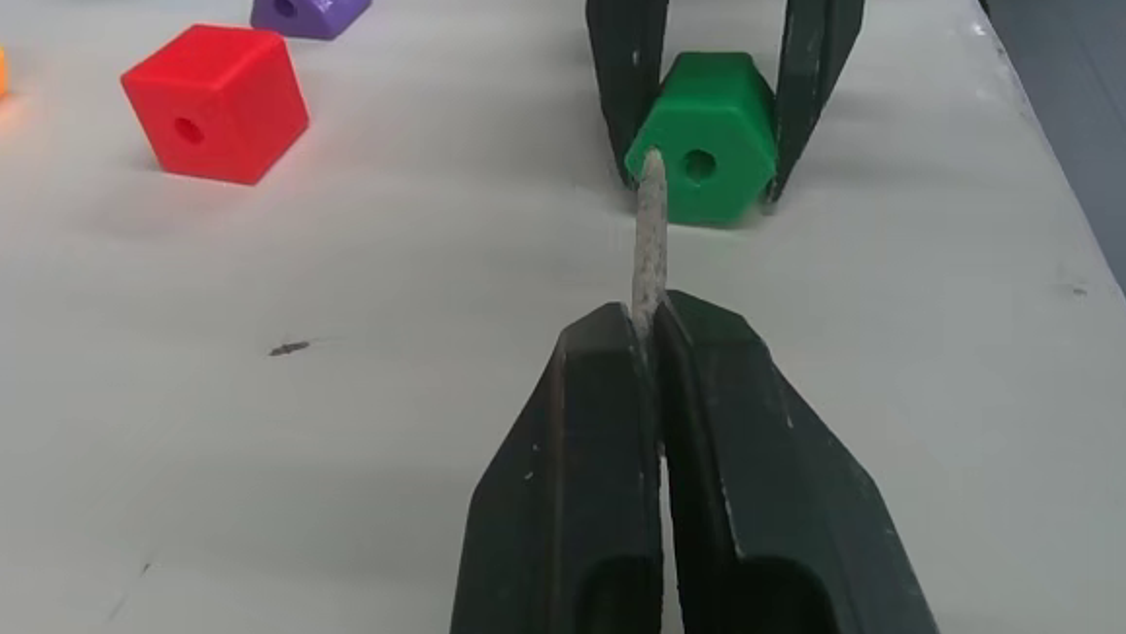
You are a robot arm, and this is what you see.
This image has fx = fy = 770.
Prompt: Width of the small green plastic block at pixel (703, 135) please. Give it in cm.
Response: 3.1 centimetres

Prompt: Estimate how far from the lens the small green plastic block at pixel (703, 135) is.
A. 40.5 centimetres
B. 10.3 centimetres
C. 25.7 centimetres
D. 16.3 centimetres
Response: D

